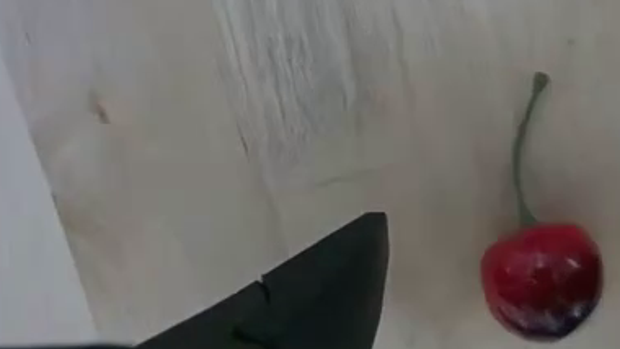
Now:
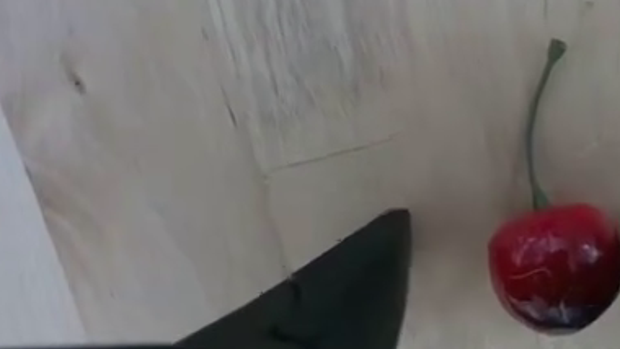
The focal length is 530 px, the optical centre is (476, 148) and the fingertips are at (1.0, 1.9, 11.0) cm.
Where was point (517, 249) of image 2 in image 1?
[508, 263]
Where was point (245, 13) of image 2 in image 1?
[257, 50]
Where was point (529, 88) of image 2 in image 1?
[516, 116]
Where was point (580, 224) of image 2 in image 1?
[563, 241]
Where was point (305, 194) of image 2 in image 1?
[311, 213]
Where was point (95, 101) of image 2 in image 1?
[117, 131]
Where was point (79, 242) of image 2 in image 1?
[96, 258]
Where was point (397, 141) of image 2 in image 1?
[395, 163]
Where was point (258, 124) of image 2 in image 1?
[267, 149]
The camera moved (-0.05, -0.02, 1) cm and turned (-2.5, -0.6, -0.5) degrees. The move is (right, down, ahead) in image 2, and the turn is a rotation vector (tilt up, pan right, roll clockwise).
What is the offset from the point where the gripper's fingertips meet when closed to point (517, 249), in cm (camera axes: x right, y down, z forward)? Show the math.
Same point in image 1: (508, 263)
Lens distortion: small, but the parallax is too slight for a reliable depth
Depth: about 9.5 cm
Right of the camera = (x - centre x) * depth / focal length = (517 - 476) * 9.5 / 530 = 0.7 cm
Down from the camera = (y - centre y) * depth / focal length = (249 - 148) * 9.5 / 530 = 1.8 cm
Offset = (right, down, depth) - fingertips = (0.7, 1.8, 9.5) - (1.0, 1.9, 11.0) = (-0.3, -0.1, -1.5) cm
Is that point where the fingertips would close? yes
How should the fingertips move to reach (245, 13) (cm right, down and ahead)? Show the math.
Same point in image 1: (257, 50)
Lens distortion: small
With the camera's turn undone = (257, 50) rotated by (2.5, 0.6, 0.5) degrees = (262, 24)
Parallax in x = 262 - 245 = 17 px
Pixels from centre = 262 - 476 = -214 px
Depth = (focal length * move right - pixels from centre * move ahead) / parallax = (530 * (-0.05) - (-214) * 1) / 17 = (-26.5 - (-214)) / 17 = 187.5 / 17 = 11.0 cm
Right of the camera = (x - centre x) * depth / focal length = (245 - 476) * 11.0 / 530 = -4.8 cm
Down from the camera = (y - centre y) * depth / focal length = (13 - 148) * 11.0 / 530 = -2.8 cm
Offset = (right, down, depth) - fingertips = (-4.8, -2.8, 11.0) - (1.0, 1.9, 11.0) = (-5.8, -4.7, 0.0) cm
Is that point where the fingertips would close? no
